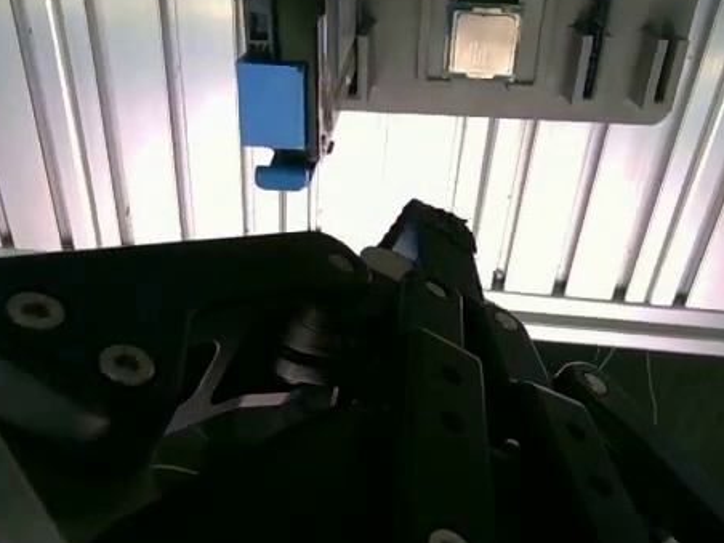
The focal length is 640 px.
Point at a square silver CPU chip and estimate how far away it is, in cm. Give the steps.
Position in the image: (482, 31)
Edge pixels: (479, 77), (487, 7)
Apparent span = sqrt((487 - 479)^2 + (77 - 7)^2) = 70 px
Real span ≈ 3.3 cm
Depth = focal length * real span / apparent span = 640 * 3.3 / 70 = 30.2 cm
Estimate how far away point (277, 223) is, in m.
0.40
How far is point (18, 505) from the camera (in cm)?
6.9
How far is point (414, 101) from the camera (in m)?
0.34
